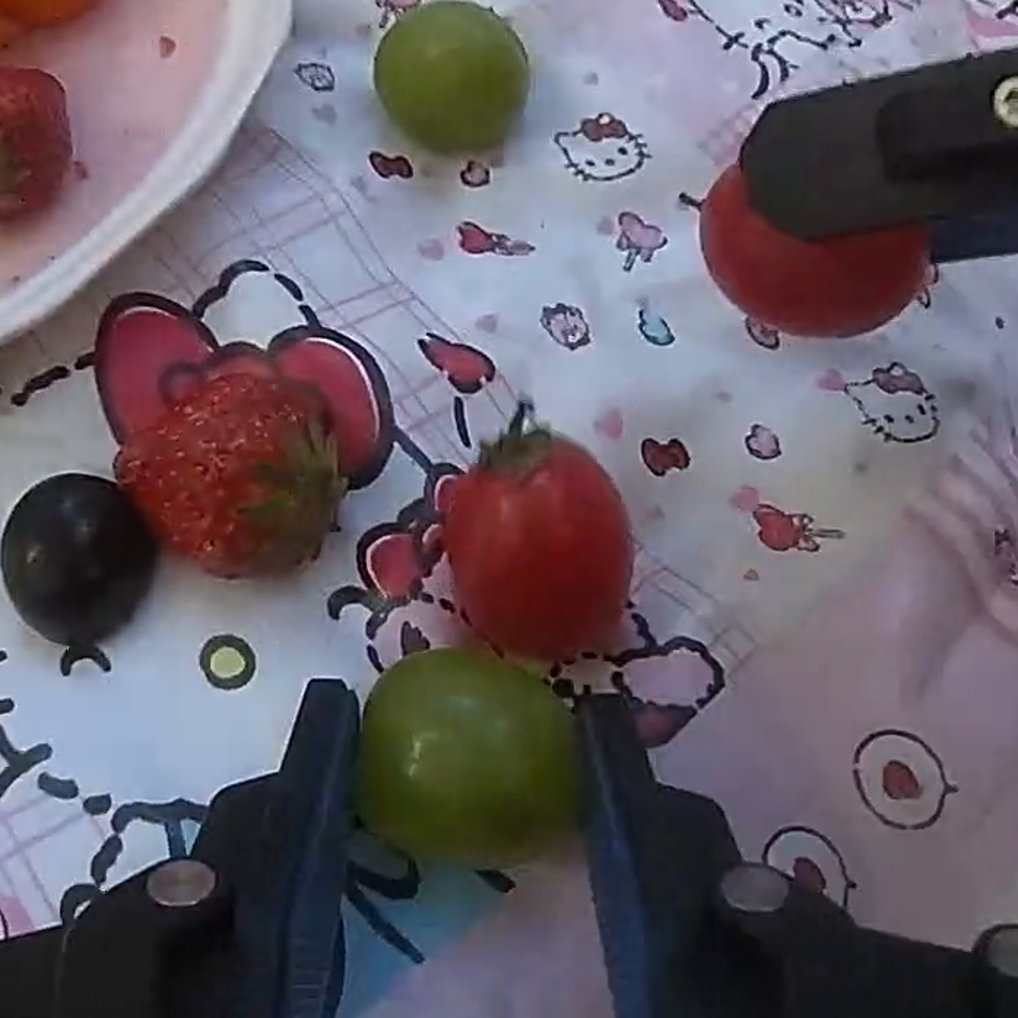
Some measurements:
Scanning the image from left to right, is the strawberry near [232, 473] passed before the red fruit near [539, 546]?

yes

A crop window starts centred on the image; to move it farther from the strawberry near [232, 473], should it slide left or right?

right

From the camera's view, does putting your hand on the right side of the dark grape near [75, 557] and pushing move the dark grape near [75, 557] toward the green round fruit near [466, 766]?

no

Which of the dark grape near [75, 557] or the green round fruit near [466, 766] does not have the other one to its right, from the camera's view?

the green round fruit

